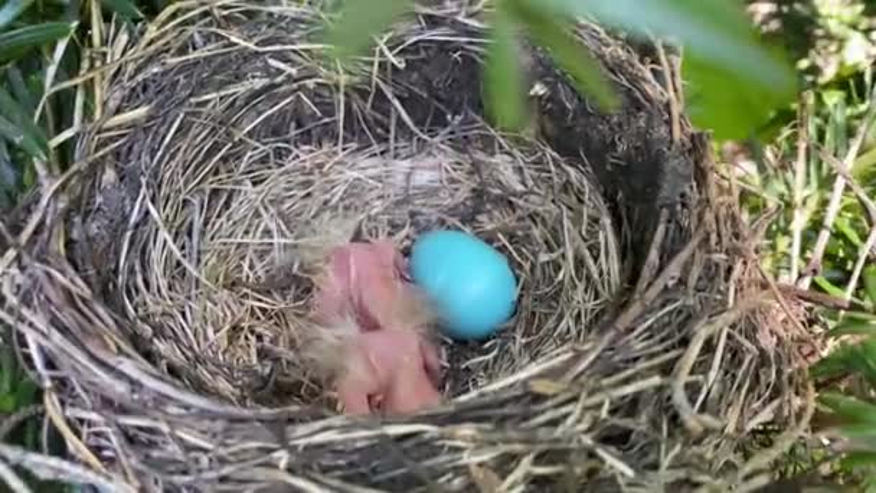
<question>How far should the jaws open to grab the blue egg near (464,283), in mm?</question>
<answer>19 mm.</answer>
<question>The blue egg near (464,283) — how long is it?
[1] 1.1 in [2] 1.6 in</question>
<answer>1</answer>
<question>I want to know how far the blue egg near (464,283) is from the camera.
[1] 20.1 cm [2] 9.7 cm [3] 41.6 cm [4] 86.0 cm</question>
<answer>3</answer>
